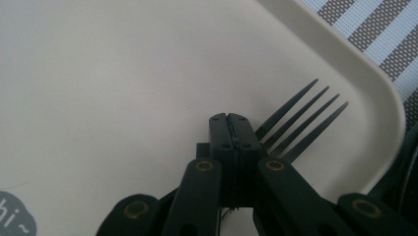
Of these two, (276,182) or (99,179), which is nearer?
(276,182)

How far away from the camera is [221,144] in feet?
0.258

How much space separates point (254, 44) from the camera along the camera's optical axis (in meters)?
0.119

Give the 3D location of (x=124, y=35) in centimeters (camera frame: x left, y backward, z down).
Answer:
(4.8, -12.1, -4.7)

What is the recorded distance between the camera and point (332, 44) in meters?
0.109

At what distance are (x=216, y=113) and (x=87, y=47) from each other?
0.270 ft

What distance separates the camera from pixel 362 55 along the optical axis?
0.106 m

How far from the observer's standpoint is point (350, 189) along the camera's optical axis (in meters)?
0.103

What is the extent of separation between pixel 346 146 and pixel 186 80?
93mm

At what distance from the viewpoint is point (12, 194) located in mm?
113

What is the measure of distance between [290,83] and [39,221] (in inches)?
5.97

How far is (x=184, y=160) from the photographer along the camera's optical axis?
0.372 feet

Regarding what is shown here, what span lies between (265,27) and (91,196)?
13.2 cm

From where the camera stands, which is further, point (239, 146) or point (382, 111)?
point (382, 111)

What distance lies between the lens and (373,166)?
0.335 feet

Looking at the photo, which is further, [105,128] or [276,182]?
[105,128]

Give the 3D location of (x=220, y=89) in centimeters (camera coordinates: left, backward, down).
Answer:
(-0.6, -11.7, -1.5)
